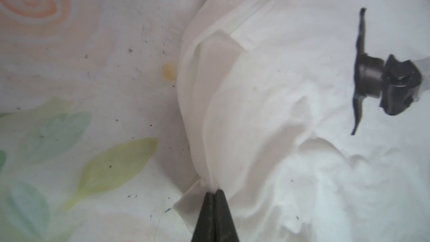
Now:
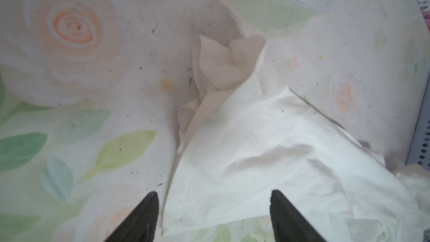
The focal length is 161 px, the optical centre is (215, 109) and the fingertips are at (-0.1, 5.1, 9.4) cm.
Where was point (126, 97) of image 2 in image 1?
[112, 94]
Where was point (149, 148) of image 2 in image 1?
[150, 163]
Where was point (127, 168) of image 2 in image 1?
[122, 191]
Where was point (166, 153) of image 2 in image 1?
[174, 169]
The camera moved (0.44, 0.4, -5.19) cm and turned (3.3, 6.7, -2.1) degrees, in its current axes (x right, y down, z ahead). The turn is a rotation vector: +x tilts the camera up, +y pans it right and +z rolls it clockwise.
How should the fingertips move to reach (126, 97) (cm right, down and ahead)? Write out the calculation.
In image 1: (112, 94)
Lens distortion: small
Without the rotation = (112, 94) rotated by (-3.3, -6.7, 2.1) degrees = (84, 98)
Parallax in x = 84 − 126 = -42 px
Pixels from centre = 84 − 215 = -131 px
Depth = (focal length × move right − pixels from centre × move ahead) ÷ parallax = (161 × 0.44 − (-131) × (-5.19)) ÷ (-42) = (70.84 − 679.89) ÷ (-42) = -609.05 ÷ (-42) = 14.5 cm
Right of the camera = (x − centre x) × depth ÷ focal length = (126 − 215) × 14.5 ÷ 161 = -8.0 cm
Down from the camera = (y − centre y) × depth ÷ focal length = (97 − 109) × 14.5 ÷ 161 = -1.1 cm
From the fingertips = (right, down, depth) − fingertips = (-8.0, -1.1, 14.5) − (-0.1, 5.1, 9.4) = (-7.9, -6.2, 5.1) cm
Would closing now pinch that exact spot? no
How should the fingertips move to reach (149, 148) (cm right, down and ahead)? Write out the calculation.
In image 1: (150, 163)
Lens distortion: small
Without the rotation = (150, 163) rotated by (-3.3, -6.7, 2.1) degrees = (123, 174)
Parallax in x = 123 − 149 = -26 px
Pixels from centre = 123 − 215 = -92 px
Depth = (focal length × move right − pixels from centre × move ahead) ÷ parallax = (161 × 0.44 − (-92) × (-5.19)) ÷ (-26) = (70.84 − 477.48) ÷ (-26) = -406.64 ÷ (-26) = 15.6 cm
Right of the camera ≈ -6.4 cm
Down from the camera ≈ 3.5 cm
From the fingertips = (right, down, depth) − fingertips = (-6.4, 3.5, 15.6) − (-0.1, 5.1, 9.4) = (-6.3, -1.6, 6.2) cm
Would closing now pinch that exact spot? no
